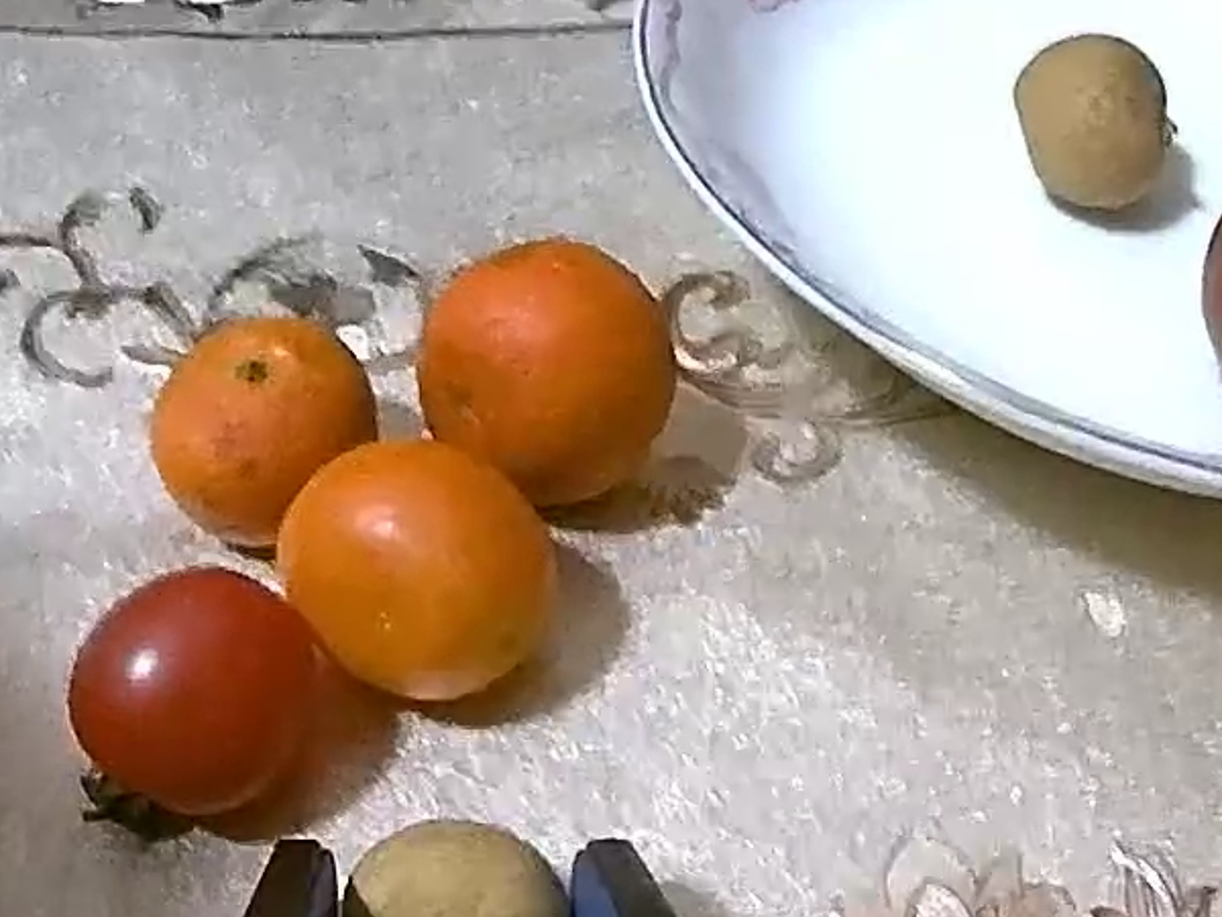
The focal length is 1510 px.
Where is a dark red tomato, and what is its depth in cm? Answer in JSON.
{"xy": [200, 675], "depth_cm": 16.7}
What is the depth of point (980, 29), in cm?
25.7
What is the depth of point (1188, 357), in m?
0.20
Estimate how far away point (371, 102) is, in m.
0.27
